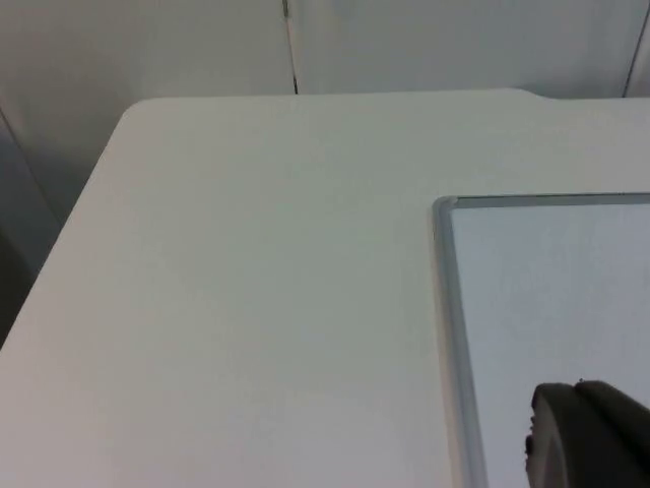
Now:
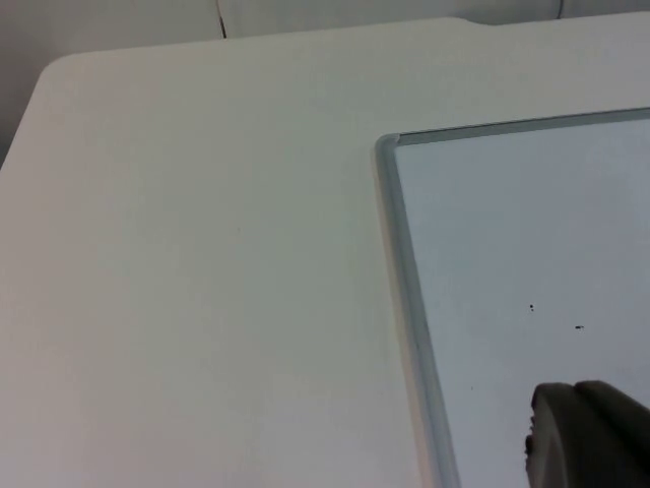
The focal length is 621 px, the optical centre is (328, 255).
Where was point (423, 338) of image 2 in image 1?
[466, 400]
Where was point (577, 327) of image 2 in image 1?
hidden
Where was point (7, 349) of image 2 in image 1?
[67, 369]
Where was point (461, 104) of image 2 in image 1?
[521, 172]
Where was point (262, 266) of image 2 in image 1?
[313, 313]
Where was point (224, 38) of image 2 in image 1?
[296, 93]
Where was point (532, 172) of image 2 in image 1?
[589, 245]
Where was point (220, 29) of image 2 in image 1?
[293, 86]
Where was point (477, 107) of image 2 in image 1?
[537, 177]
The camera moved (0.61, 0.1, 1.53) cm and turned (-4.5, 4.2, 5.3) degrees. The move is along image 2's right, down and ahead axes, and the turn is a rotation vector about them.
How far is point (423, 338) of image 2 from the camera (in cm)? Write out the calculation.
In image 1: (466, 400)
Lens distortion: small
With the camera's turn undone = (466, 400) rotated by (4.5, -4.2, -5.3) degrees = (428, 337)
Disparity in x = 428 - 423 = 5 px, too small to triangulate
Estimated depth ≈ 44.9 cm
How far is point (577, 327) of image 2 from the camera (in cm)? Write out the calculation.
In image 1: hidden, so can't triangulate
Estimated depth ≈ 44.7 cm
